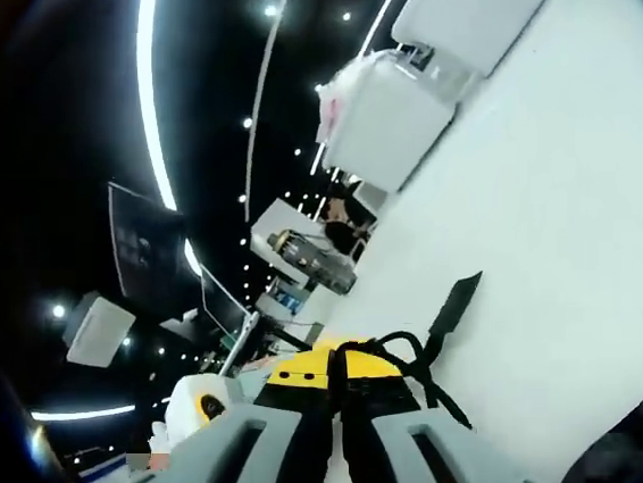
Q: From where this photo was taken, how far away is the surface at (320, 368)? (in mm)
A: 86 mm
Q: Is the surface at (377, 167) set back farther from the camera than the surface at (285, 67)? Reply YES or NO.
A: NO
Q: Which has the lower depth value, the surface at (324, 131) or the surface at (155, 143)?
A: the surface at (324, 131)
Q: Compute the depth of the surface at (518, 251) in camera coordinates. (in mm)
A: 106 mm
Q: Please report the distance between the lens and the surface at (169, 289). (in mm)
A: 842 mm
